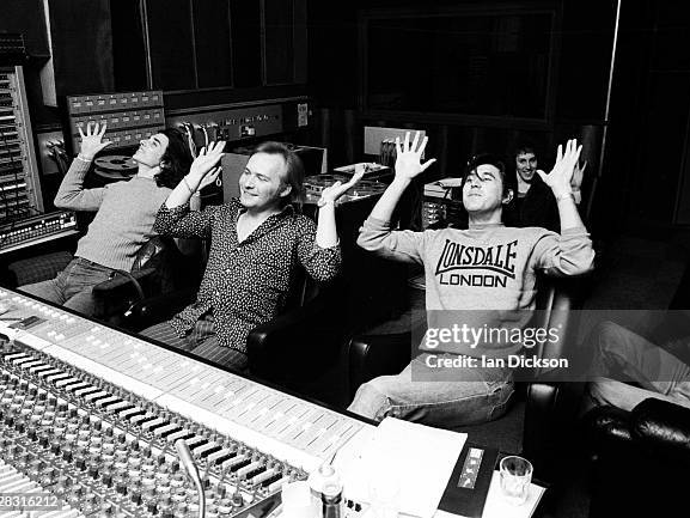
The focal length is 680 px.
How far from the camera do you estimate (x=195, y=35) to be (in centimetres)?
507

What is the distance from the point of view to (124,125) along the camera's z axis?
4283 millimetres

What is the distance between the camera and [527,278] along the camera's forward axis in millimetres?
2437

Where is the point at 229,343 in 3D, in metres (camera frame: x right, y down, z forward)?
(-0.44, 0.32, 2.59)

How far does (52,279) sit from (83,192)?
470mm

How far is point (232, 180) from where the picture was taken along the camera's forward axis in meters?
3.83

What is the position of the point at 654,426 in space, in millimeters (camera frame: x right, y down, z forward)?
(793, 428, 1744)

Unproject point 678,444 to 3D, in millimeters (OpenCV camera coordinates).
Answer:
(841, 467, 1718)

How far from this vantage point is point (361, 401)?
2.19 metres

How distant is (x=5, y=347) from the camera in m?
1.91

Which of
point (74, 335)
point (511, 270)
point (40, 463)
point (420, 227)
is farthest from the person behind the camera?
point (420, 227)

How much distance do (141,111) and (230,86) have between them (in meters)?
1.20

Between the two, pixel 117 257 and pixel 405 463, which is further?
pixel 117 257

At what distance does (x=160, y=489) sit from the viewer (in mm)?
1283

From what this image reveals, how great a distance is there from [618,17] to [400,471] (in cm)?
476

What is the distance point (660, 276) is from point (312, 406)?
14.4 feet

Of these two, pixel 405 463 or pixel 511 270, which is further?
pixel 511 270

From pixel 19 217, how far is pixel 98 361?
2.28 metres

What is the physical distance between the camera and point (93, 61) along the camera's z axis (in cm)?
412

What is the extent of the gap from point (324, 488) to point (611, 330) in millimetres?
1750

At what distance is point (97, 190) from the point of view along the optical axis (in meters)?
3.53

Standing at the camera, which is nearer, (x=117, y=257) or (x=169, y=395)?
(x=169, y=395)

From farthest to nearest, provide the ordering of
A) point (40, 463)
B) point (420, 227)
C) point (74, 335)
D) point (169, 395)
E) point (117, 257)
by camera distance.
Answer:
point (420, 227) > point (117, 257) > point (74, 335) > point (169, 395) > point (40, 463)
